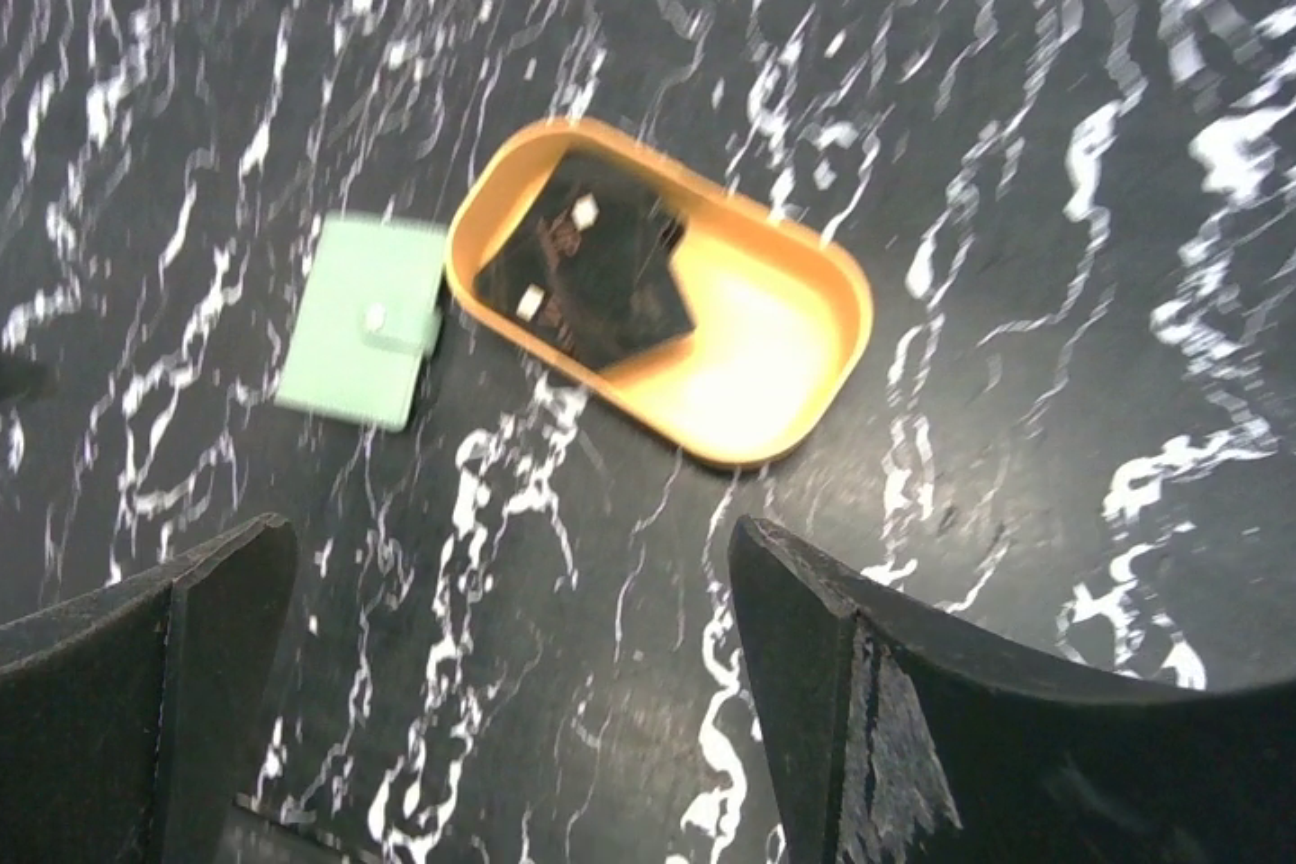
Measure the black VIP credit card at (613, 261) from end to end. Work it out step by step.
Physical size ≈ 8.3 cm
Edge pixels: (554, 345), (660, 198)
Apparent size = √((660 − 554)² + (345 − 198)²) = 181 px
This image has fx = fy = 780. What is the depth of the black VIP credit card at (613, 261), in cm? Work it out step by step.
Depth = focal length × physical size ÷ apparent size = 780 × 8.3 ÷ 181 = 35.8 cm
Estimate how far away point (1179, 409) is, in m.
0.319
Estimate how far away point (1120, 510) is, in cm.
31.9
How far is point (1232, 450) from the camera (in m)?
0.312
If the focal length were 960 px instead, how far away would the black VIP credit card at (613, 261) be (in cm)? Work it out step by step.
Depth = focal length × physical size ÷ apparent size = 960 × 8.3 ÷ 181 = 44.0 cm
